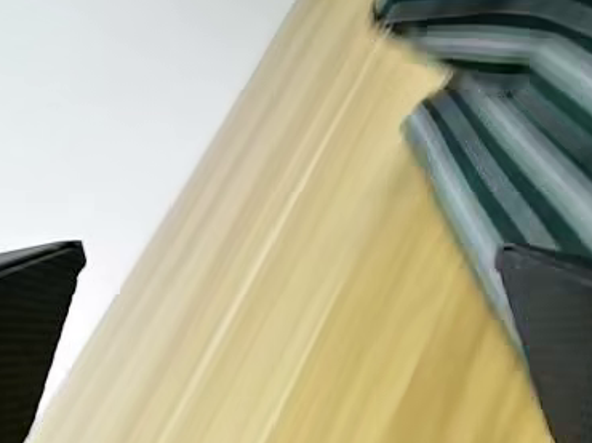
pixel (154, 187) depth: 25in
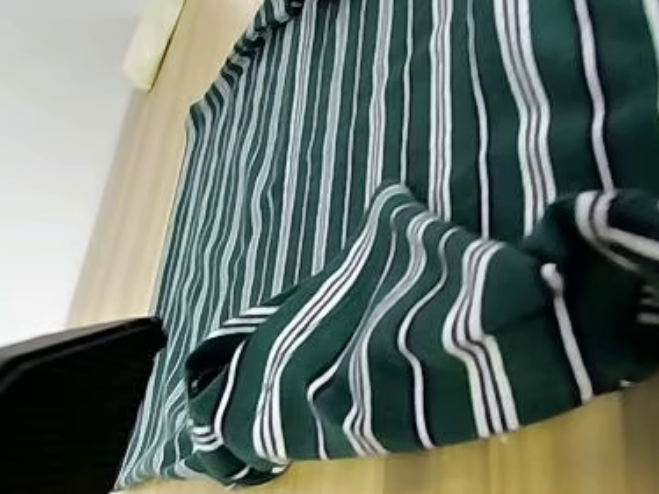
pixel (325, 408) depth: 6in
